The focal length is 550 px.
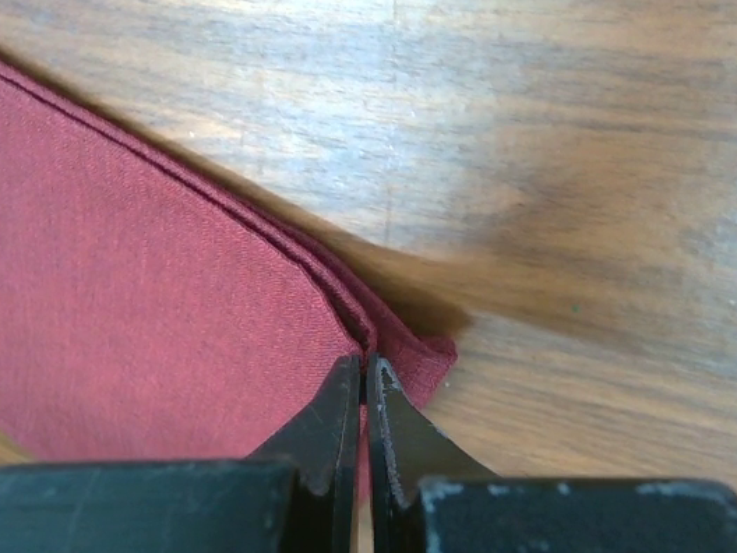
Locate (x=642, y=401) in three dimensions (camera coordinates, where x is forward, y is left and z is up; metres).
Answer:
(0.156, -0.079, -0.036)

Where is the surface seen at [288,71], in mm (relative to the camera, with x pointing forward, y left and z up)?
(157, 23, 57)

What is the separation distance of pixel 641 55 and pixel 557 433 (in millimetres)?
113

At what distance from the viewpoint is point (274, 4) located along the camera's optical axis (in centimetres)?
14.9

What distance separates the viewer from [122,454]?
0.944 feet

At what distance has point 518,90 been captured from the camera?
0.13 metres

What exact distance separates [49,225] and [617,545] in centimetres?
25.3

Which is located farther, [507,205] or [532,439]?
[532,439]

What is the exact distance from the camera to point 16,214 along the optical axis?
23.8 cm

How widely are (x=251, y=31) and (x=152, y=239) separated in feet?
0.29

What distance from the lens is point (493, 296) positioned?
162 mm

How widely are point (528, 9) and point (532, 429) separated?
0.12 m

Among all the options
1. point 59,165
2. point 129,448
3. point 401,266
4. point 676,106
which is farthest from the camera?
point 129,448

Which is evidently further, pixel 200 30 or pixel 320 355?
pixel 320 355

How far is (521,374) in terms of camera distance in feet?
0.56

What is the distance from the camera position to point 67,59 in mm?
191

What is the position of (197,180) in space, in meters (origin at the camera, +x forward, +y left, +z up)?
(0.185, 0.057, 0.032)

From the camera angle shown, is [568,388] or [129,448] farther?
[129,448]

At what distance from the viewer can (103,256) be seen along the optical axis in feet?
0.74

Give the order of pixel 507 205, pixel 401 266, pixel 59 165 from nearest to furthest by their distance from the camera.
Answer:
pixel 507 205, pixel 401 266, pixel 59 165

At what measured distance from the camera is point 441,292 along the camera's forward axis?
16.9cm

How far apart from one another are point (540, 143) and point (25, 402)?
0.31m

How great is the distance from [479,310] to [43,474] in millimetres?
143
